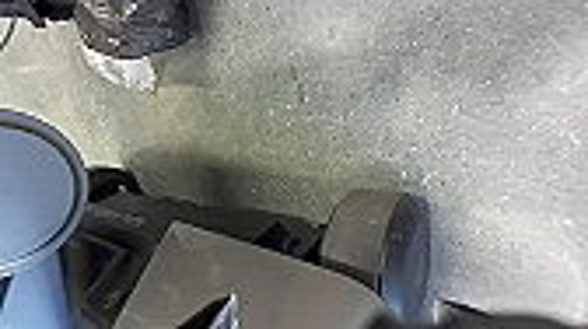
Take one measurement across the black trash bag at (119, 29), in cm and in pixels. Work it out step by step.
Physical size ≈ 12.4 cm
Endpoints: (82, 29), (187, 29)
Size in the image = 187 − 82 = 105 px
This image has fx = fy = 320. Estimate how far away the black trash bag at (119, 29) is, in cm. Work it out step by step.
Distance = focal length × physical size / size in the image = 320 × 12.4 / 105 = 37.8 cm
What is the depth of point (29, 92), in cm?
84.0
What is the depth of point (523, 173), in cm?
27.3
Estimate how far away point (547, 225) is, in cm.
27.6
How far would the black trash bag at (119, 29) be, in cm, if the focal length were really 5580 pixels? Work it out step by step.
Distance = focal length × physical size / size in the image = 5580 × 12.4 / 105 = 659.0 cm
